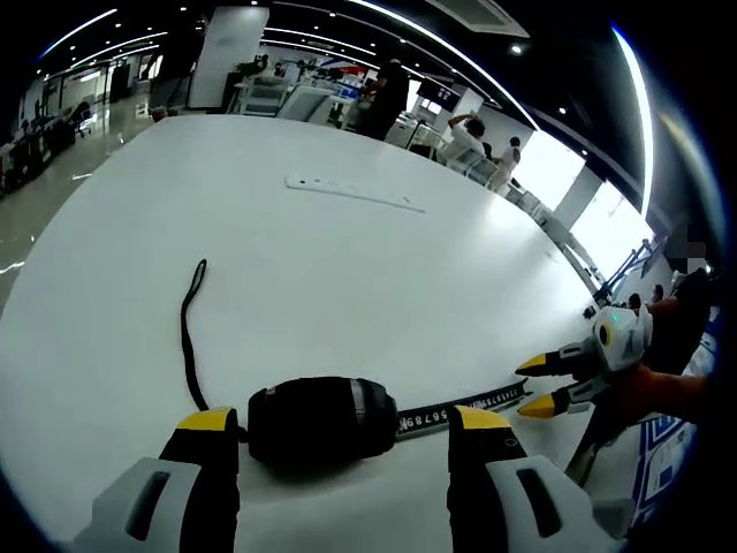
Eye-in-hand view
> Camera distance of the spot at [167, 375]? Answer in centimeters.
14.3 cm.
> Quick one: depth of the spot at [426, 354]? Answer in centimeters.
24.8 cm.
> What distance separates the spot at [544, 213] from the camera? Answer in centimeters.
320.3 cm.
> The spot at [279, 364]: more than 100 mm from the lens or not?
Yes.
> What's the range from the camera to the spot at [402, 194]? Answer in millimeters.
522 mm.
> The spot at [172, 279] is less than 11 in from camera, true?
Yes.
